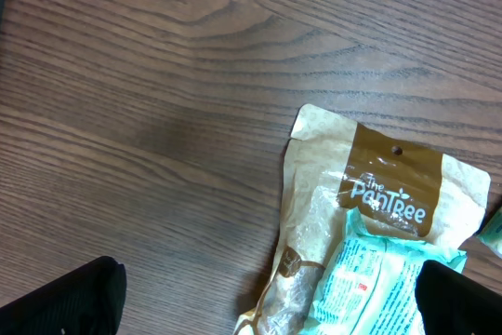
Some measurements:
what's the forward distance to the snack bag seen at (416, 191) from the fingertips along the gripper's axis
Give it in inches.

4.4 inches

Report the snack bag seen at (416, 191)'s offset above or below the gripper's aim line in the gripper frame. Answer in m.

down: 0.034 meters

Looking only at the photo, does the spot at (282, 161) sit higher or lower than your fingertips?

higher

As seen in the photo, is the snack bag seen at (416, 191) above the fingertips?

yes

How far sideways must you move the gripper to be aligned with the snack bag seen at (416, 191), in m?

right: 0.106 meters

